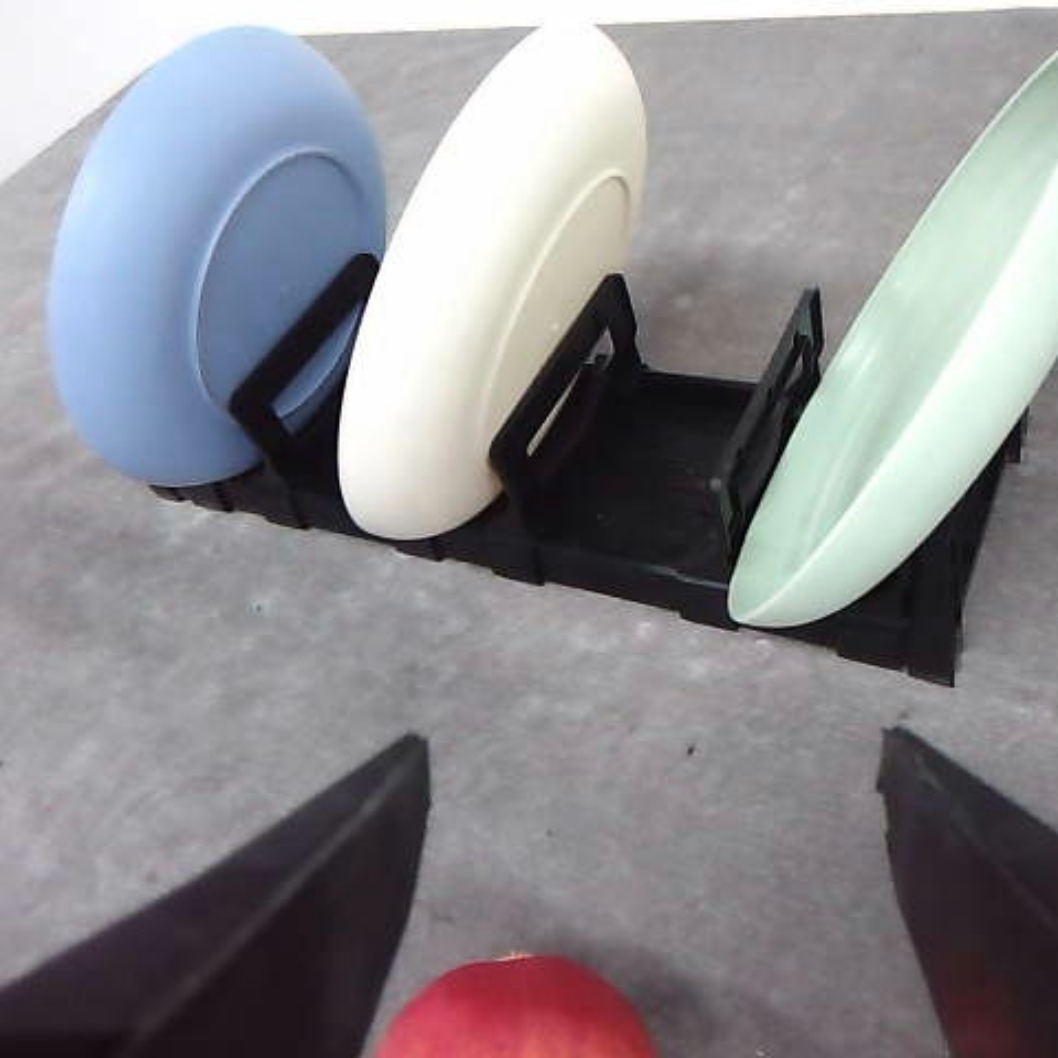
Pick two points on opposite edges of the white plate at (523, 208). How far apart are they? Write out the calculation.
Real size ~ 18.3 cm
Edges: (357, 522), (615, 48)
Size in pixels = sqrt((615 - 357)**2 + (522 - 48)**2) = 540 px
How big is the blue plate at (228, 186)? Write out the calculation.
Real size ~ 17.6 cm
Edges: (90, 444), (320, 56)
Size in pixels = sqrt((320 - 90)**2 + (444 - 56)**2) = 451 px
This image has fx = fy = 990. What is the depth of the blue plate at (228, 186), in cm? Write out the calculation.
Distance = focal length * real size / size in pixels = 990 * 17.6 / 451 = 38.6 cm
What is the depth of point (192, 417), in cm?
40.1
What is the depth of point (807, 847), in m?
0.320
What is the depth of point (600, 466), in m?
0.442
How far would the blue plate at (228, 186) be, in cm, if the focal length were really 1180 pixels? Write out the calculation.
Distance = focal length * real size / size in pixels = 1180 * 17.6 / 451 = 46.0 cm
